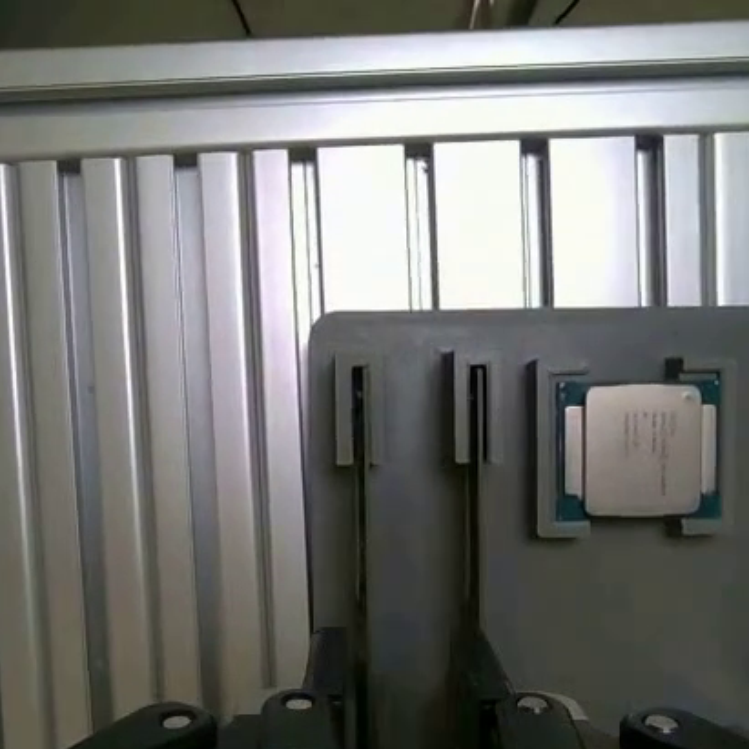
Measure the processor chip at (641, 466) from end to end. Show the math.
Physical size ≈ 4.2 cm
Edges: (641, 385), (641, 516)
Size in the image = 516 − 385 = 131 px
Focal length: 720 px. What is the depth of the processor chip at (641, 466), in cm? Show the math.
Distance from the camera = focal length × physical size / size in the image = 720 × 4.2 / 131 = 23.1 cm
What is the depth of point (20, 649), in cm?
25.3
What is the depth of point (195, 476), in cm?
25.3
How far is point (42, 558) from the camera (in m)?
0.25
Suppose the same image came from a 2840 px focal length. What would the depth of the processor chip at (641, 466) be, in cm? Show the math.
Distance from the camera = focal length × physical size / size in the image = 2840 × 4.2 / 131 = 91.1 cm
